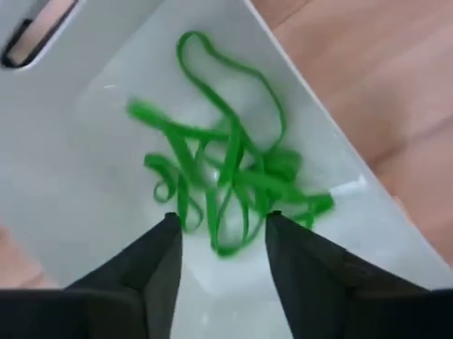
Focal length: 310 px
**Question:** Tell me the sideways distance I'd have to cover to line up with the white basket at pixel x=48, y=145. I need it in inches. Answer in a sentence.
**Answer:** Relative to the jaws, the side-to-side position of the white basket is 3.8 inches left.

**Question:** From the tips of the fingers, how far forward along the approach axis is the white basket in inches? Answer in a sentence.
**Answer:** Measured along the approach axis, the fingertips are short of the white basket by 2.9 inches.

